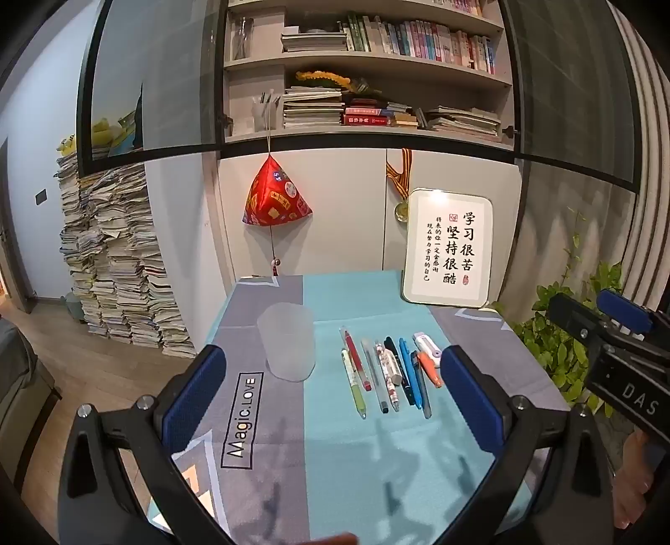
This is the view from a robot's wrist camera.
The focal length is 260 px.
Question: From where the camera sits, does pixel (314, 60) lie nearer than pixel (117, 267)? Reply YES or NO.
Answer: YES

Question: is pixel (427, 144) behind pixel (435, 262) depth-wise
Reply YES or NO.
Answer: YES

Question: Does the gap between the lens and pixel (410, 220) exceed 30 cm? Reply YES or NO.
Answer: YES

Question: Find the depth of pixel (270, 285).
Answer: 60.1 cm

